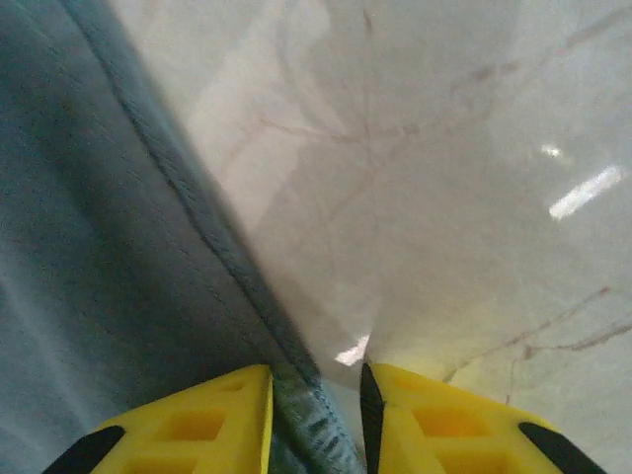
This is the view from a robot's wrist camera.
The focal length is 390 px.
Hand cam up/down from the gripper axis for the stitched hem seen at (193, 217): up
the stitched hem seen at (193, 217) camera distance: 7.8 cm
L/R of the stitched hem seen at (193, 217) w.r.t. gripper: left
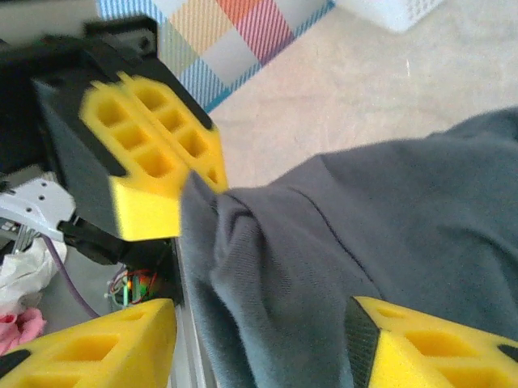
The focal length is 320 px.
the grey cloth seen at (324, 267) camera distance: 11.8 cm
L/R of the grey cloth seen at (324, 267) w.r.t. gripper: right
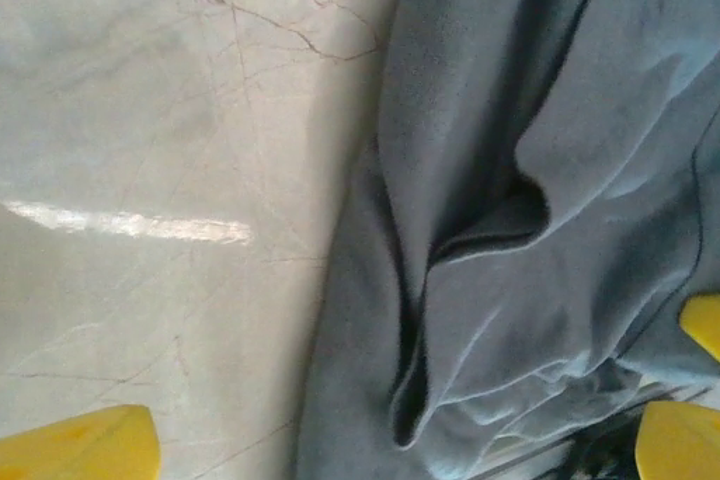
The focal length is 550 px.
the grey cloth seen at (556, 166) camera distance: 14.8 cm
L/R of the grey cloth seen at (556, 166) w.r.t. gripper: right
